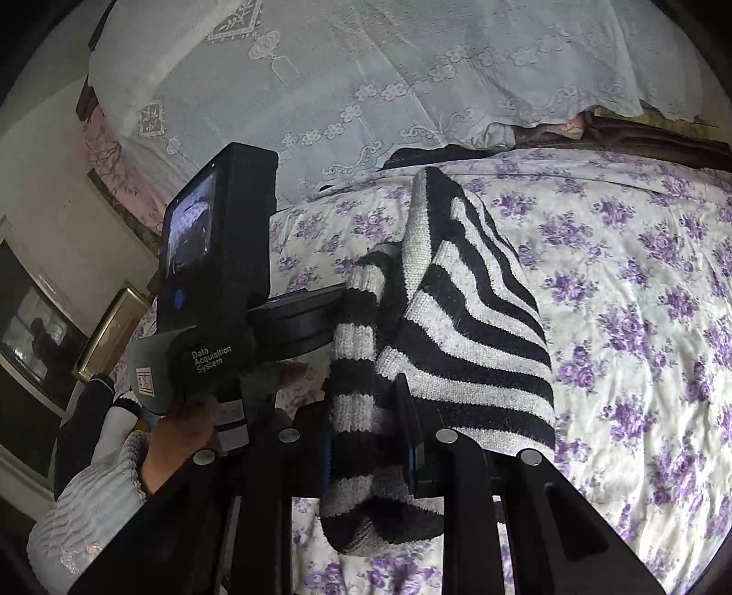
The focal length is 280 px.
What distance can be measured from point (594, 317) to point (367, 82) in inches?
22.45

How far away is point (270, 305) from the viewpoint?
10.5cm

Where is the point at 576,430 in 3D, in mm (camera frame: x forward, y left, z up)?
(174, -177, -101)

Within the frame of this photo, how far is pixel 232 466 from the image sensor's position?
0.065 metres

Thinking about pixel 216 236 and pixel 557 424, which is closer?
pixel 216 236

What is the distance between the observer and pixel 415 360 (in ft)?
0.371

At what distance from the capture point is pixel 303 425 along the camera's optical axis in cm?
8.1

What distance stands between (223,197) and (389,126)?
0.552m

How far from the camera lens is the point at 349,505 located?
8.4cm

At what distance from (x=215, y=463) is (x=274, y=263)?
1.718 ft

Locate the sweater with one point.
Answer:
(462, 321)

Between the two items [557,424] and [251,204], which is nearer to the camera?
[251,204]

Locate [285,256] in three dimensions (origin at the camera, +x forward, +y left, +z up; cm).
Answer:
(54.0, 16.4, 11.1)

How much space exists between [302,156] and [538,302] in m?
0.622

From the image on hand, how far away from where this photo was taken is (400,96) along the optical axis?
446mm

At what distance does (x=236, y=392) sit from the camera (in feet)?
0.281

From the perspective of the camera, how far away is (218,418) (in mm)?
80

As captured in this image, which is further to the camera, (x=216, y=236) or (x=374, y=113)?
(x=374, y=113)
